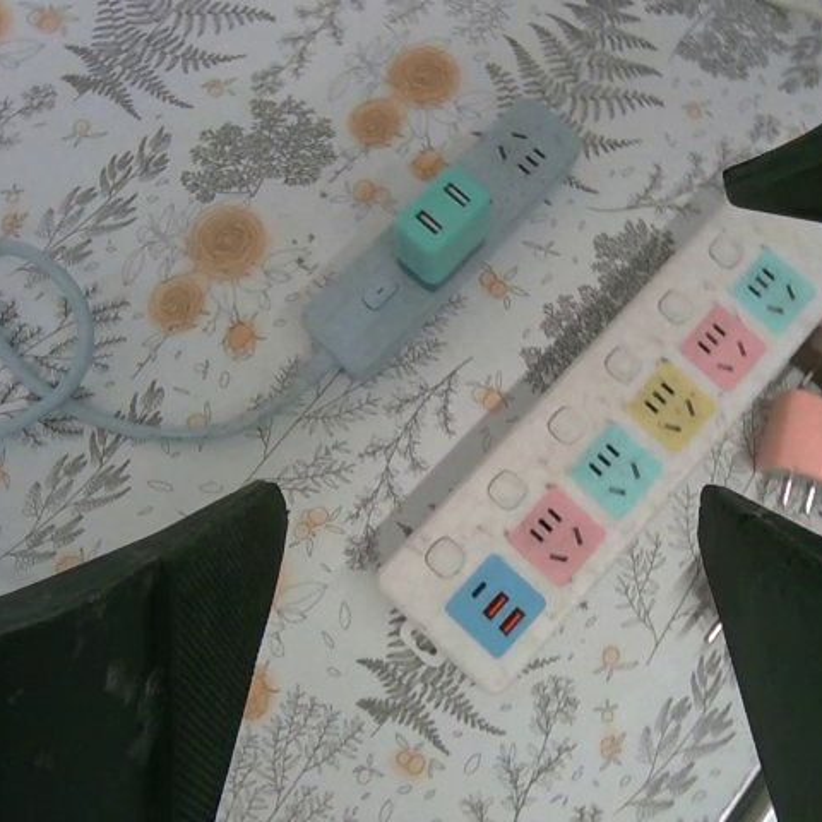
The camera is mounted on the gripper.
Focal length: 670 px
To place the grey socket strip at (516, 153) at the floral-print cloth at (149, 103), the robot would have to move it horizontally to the left in the image.
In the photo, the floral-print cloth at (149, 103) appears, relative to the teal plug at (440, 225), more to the left.
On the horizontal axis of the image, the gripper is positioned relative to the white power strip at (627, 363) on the left.
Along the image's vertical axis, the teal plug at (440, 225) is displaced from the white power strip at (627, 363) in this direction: up.
